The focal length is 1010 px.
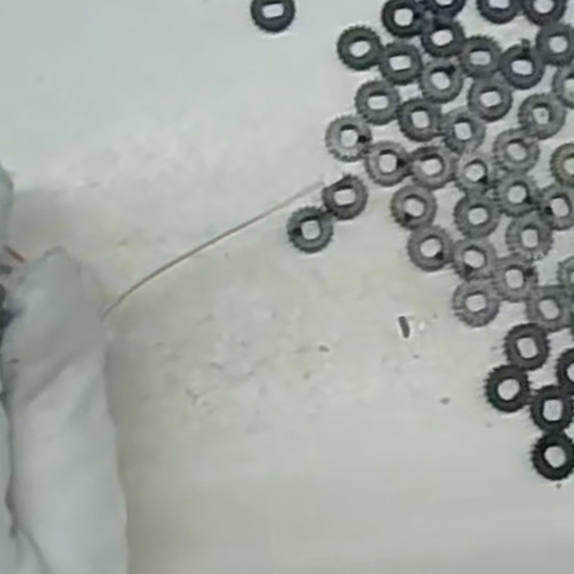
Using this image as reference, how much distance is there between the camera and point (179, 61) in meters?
0.236

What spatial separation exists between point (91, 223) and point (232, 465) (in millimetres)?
64

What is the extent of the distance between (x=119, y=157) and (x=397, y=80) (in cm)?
6.7

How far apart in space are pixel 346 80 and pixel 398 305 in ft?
0.177

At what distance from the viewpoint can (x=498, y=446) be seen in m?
0.226

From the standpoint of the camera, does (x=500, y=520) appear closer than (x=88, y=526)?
No

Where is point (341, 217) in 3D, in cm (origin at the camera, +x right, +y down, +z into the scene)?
(1.3, -1.6, 23.2)

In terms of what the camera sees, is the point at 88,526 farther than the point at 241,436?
No

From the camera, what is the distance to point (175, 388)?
228mm

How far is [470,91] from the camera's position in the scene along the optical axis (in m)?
0.233

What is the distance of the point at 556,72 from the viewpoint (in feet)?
0.765

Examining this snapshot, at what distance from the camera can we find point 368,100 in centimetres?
23.3

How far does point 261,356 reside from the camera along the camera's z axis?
0.753ft

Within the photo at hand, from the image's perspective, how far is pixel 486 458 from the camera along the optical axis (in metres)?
0.227

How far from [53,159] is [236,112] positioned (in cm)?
4.4

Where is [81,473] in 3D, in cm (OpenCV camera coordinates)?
(-3.9, 3.5, 19.5)

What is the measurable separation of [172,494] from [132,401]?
0.022 m

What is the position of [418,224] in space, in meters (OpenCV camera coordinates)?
(0.030, -0.015, 0.231)

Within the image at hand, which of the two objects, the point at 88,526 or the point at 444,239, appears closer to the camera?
the point at 88,526

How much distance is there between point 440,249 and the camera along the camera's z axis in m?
0.230

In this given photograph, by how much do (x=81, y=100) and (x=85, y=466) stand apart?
3.46 inches
